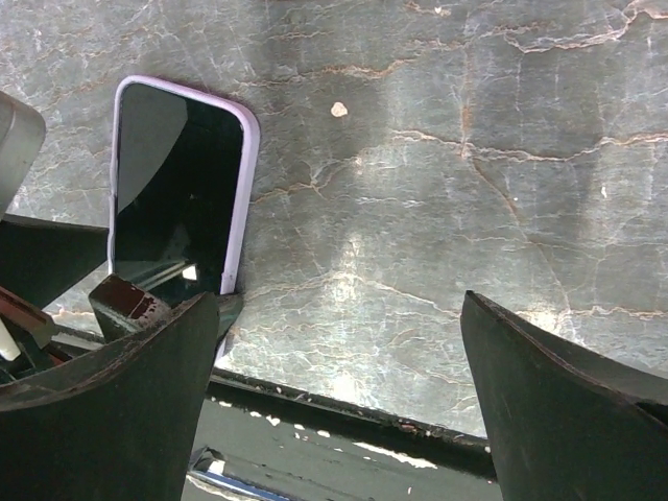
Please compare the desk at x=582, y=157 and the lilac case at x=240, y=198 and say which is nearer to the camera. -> Between the desk at x=582, y=157 and the lilac case at x=240, y=198, the one that comes first in depth is the desk.
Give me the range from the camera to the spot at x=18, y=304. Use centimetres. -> In camera coordinates, the spot at x=18, y=304 has a depth of 12.7cm.
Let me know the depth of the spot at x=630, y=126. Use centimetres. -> Looking through the camera, the spot at x=630, y=126 is about 15.8cm away.
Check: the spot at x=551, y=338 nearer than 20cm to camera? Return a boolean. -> true
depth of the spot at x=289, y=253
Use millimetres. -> The distance between the lens and the spot at x=289, y=253 is 227mm.
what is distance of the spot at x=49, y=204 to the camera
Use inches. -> Measured from the camera, the spot at x=49, y=204 is 11.0in away.
